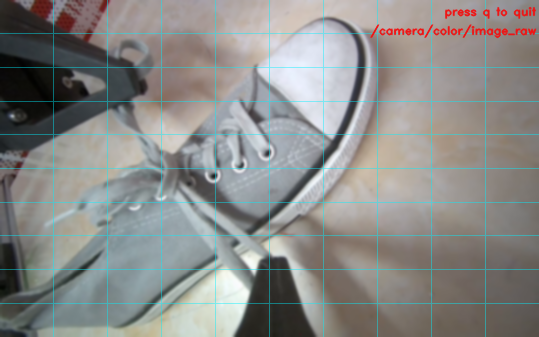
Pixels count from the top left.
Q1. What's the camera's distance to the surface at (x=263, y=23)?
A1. 18 cm

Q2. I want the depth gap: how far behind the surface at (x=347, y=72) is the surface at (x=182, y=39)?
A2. 14 cm

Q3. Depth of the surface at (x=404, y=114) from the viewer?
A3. 11 cm

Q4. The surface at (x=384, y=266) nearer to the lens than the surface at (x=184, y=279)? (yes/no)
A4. yes

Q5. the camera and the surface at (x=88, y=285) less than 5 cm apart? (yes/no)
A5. no

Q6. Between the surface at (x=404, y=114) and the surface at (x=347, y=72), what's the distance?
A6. 5 cm

